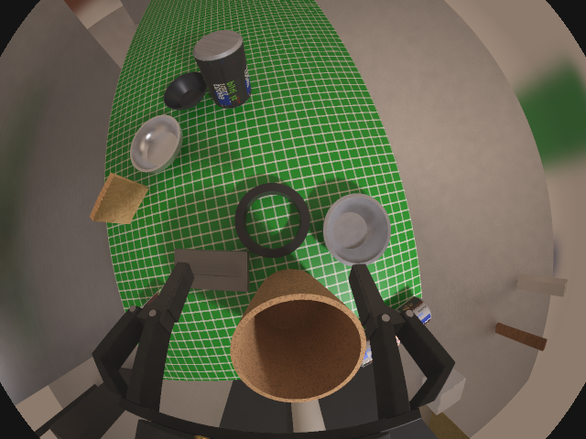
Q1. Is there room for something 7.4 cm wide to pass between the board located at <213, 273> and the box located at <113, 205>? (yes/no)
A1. Yes.

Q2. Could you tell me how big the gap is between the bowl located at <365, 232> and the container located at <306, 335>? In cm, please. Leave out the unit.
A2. 3.6

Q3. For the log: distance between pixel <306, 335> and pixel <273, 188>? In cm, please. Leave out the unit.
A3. 20.4

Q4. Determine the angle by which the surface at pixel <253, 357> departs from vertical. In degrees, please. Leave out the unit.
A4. 2

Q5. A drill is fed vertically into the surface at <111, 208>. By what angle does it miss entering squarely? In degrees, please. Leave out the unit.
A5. 90

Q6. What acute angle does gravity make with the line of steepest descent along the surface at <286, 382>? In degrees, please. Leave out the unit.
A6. 2

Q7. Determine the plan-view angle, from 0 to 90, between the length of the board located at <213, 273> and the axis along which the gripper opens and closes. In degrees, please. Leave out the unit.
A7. 0

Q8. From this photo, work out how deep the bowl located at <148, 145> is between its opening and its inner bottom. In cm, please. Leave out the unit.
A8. 2.8

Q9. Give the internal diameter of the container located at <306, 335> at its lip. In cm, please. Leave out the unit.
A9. 10.2

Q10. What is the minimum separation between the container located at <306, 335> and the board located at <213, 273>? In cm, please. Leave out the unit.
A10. 1.2

